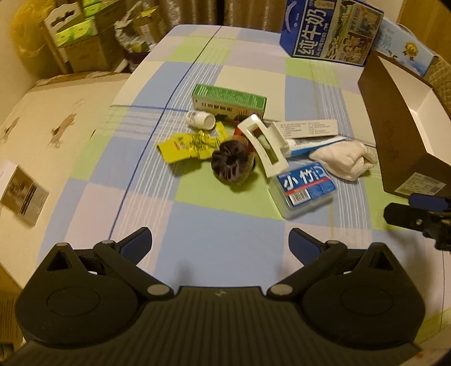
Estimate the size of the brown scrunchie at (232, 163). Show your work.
Physical span: about 5.7 cm
Edge pixels: (217, 177), (248, 147)
Apparent span = sqrt((248 - 217)^2 + (177 - 147)^2) = 43 px
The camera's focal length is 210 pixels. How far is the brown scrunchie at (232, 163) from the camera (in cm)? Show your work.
Distance from the camera = focal length * physical span / apparent span = 210 * 5.7 / 43 = 27.8 cm
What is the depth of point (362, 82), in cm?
41.6
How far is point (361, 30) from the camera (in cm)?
38.3
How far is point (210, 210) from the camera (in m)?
0.270
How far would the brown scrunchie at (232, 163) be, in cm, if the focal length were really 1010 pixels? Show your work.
Distance from the camera = focal length * physical span / apparent span = 1010 * 5.7 / 43 = 133.9 cm
